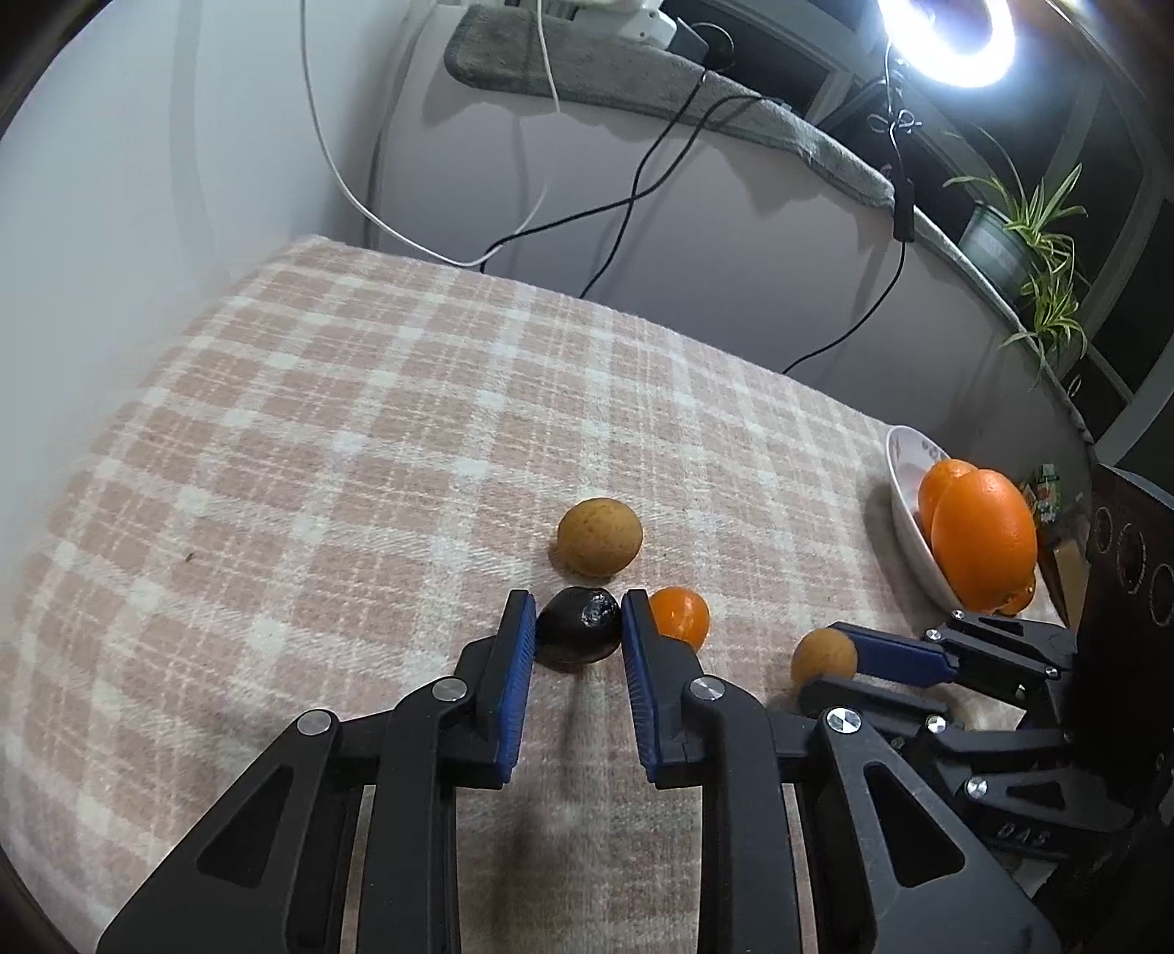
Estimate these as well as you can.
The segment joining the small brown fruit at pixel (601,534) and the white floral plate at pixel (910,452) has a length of 0.276m.
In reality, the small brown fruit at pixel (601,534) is 0.028m wide.
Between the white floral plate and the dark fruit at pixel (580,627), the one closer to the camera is the dark fruit.
